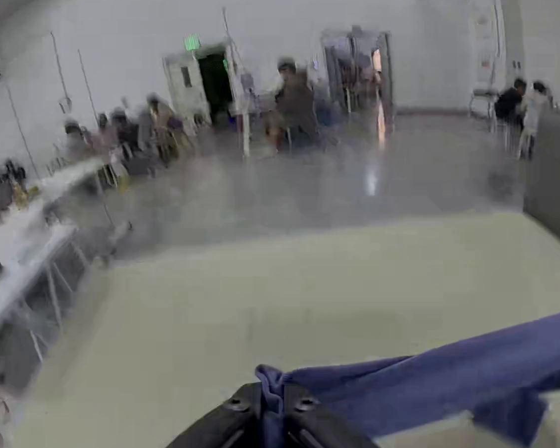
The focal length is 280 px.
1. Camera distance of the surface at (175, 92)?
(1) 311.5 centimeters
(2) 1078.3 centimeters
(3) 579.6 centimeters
(3)
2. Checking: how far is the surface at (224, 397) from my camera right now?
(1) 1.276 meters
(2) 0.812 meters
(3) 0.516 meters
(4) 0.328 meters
(3)
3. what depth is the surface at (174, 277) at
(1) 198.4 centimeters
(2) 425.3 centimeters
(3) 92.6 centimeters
(3)
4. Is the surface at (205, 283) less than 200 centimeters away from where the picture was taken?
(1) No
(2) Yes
(2)
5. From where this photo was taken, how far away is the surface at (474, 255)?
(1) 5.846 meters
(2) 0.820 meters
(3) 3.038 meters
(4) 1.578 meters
(2)
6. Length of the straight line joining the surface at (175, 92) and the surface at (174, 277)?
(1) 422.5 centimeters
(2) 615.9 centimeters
(2)
